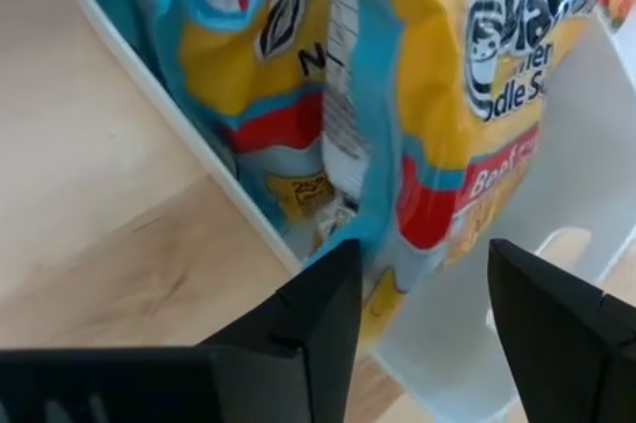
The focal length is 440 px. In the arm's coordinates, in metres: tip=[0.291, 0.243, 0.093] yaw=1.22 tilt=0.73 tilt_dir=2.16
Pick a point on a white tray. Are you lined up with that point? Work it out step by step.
White tray: pixel (592, 184)
Where the gripper would land if lowered vertically: (424, 260)
Gap right in the picture ≈ 0.097 m
Gap up in the picture ≈ 0.034 m
Picture right, in the arm's axes = (cos(yaw), sin(yaw)) = (cos(1.22), sin(1.22)) = (0.344, 0.939)
Picture up, in the arm's axes = (-sin(yaw), cos(yaw)) = (-0.939, 0.344)
Move = gap right × picture right + gap up × picture up = 0.097 × (0.344, 0.939) + 0.034 × (-0.939, 0.344) = (0.001, 0.103) m
Goal = tip + move = (0.291, 0.243) + (0.001, 0.103) = (0.292, 0.346) m
Distance to move = √(0.001² + 0.103²) = 0.103 m
Lined up (within 0.02 m)? 0.103 ≥ 0.02, so no
